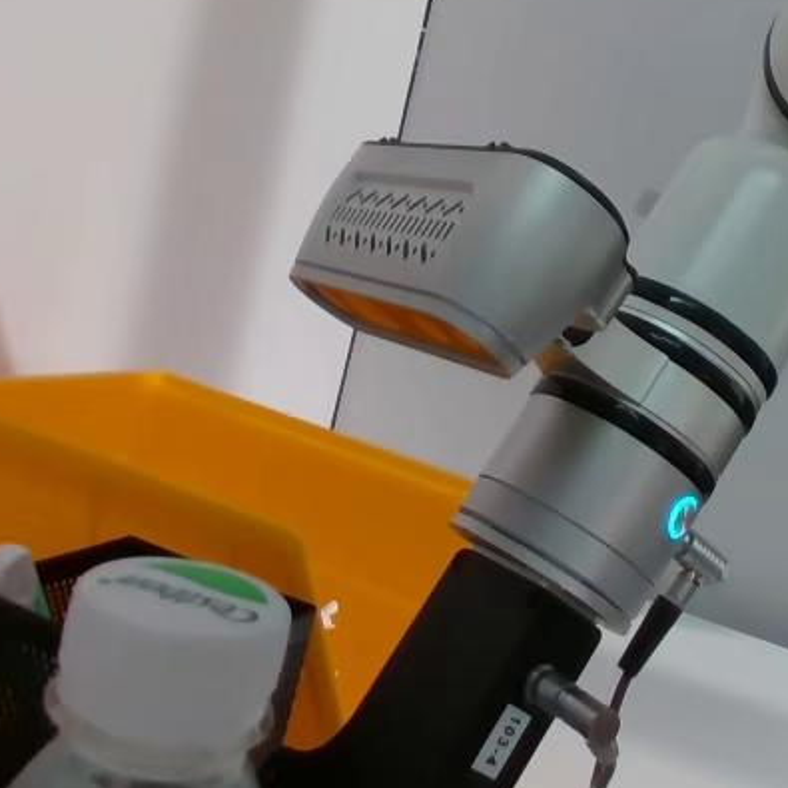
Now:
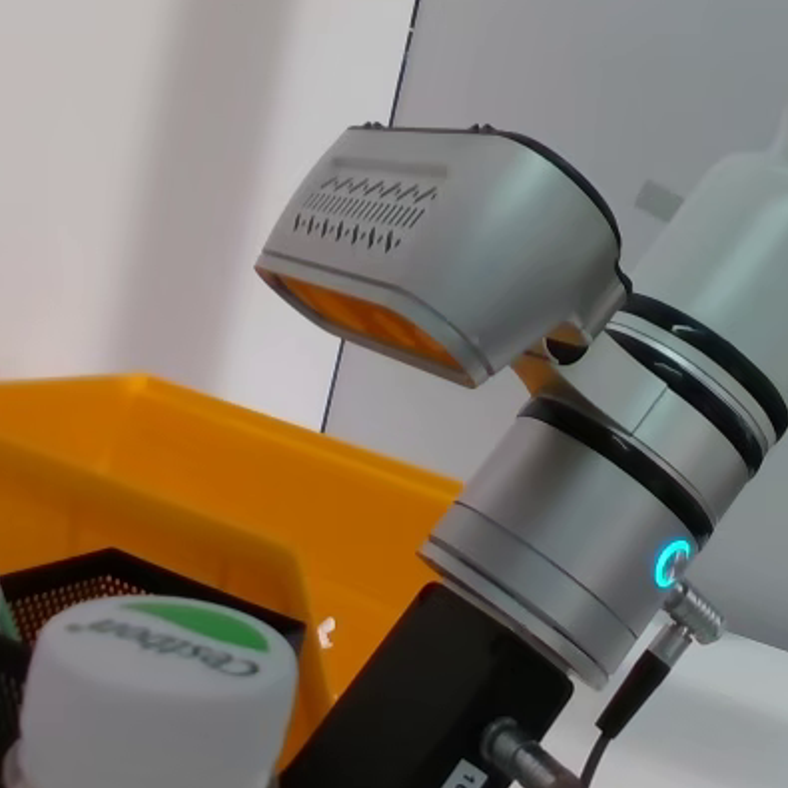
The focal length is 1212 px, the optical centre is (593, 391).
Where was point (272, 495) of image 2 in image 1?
[281, 487]
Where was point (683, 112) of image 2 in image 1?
[682, 123]
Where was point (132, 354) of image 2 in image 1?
[150, 352]
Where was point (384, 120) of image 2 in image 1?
[398, 128]
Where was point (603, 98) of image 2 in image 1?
[605, 109]
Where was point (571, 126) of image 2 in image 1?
[574, 136]
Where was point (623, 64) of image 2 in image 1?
[624, 77]
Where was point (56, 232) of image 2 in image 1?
[80, 236]
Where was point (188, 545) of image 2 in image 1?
[201, 530]
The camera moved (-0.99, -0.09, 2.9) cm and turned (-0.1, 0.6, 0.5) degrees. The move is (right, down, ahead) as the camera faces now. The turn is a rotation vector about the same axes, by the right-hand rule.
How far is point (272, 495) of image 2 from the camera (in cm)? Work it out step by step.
In image 1: (281, 487)
Lens distortion: small
Corrected for the turn = (281, 487) rotated by (0.1, -0.6, -0.5) degrees = (268, 488)
Disparity in y = 488 - 495 = -7 px, too small to triangulate
Depth ≈ 53.1 cm
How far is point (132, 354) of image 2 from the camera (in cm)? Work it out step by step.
In image 1: (150, 352)
Lens distortion: small
Corrected for the turn = (150, 352) rotated by (0.1, -0.6, -0.5) degrees = (135, 354)
Disparity in x = 135 - 132 = 3 px, too small to triangulate
Depth ≈ 63.9 cm
